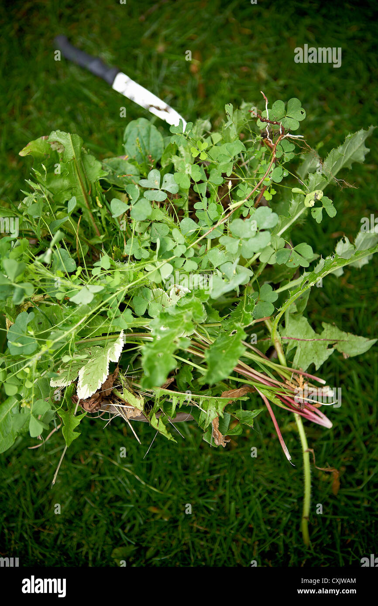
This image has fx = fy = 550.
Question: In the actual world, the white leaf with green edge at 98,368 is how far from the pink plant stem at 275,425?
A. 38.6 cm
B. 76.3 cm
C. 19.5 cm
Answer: C. 19.5 cm

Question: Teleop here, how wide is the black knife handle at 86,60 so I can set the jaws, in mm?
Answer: 22 mm

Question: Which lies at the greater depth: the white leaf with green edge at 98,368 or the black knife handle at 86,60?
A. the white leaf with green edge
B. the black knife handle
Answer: B. the black knife handle

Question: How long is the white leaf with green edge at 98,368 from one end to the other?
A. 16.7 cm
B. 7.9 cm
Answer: B. 7.9 cm

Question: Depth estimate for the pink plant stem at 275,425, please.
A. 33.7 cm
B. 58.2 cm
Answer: B. 58.2 cm

